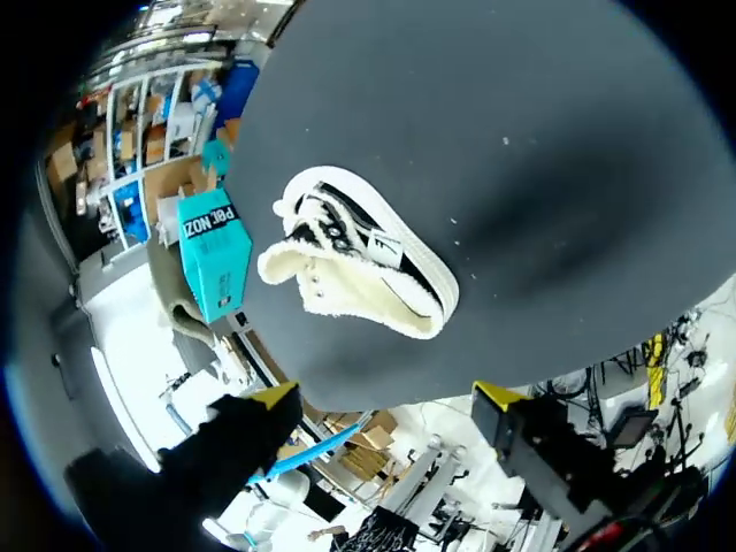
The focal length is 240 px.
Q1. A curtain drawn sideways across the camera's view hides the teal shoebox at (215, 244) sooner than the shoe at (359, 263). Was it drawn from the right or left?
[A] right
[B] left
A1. [B]

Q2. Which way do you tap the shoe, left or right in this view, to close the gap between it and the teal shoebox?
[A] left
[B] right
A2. [A]

